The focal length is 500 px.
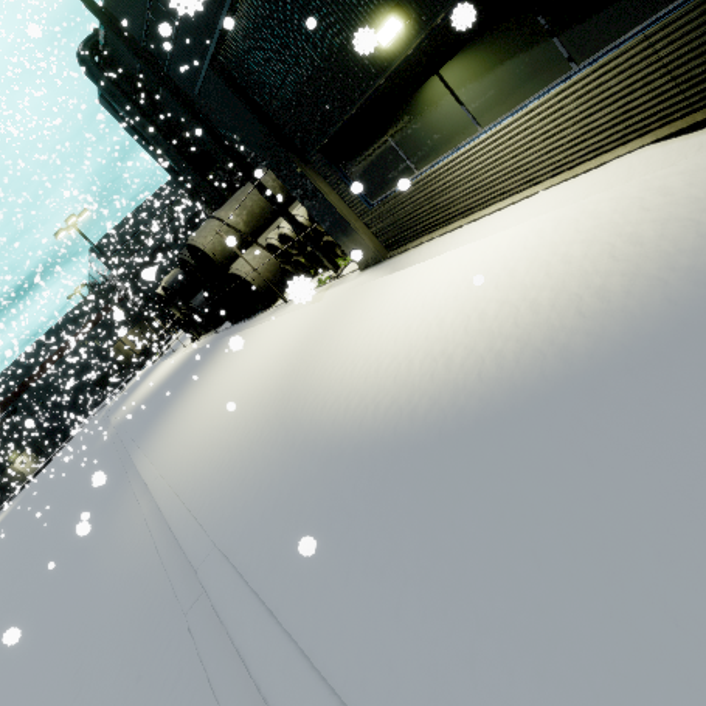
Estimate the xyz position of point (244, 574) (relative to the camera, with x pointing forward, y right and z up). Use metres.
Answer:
(4.62, -1.03, -2.06)

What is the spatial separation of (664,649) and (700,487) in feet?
2.41

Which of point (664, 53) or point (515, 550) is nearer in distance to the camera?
point (515, 550)

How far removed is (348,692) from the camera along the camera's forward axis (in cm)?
288

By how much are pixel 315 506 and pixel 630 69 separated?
5.52m

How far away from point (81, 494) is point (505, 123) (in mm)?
18350

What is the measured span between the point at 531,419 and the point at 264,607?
2.53 meters

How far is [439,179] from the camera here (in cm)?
809

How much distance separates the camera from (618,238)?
4.42 m

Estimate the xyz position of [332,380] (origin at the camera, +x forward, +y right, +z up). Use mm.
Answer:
(6795, -304, -370)

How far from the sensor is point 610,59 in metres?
5.44

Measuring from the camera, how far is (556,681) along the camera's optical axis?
2.23 m

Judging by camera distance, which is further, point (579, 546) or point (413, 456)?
point (413, 456)

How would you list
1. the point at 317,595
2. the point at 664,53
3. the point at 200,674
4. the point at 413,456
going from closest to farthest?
the point at 317,595
the point at 413,456
the point at 200,674
the point at 664,53

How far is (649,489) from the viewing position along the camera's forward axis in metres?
2.57

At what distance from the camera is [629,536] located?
2.47 m

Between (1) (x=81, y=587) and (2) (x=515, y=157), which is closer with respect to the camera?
(2) (x=515, y=157)

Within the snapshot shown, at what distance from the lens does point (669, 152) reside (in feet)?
17.6

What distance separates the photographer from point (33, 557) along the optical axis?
1512 cm

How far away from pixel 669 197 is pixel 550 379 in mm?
2023

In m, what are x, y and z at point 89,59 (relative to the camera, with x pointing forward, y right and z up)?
(25.50, -14.62, 16.24)

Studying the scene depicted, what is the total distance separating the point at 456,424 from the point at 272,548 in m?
2.08

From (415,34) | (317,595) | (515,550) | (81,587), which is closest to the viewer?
(515,550)
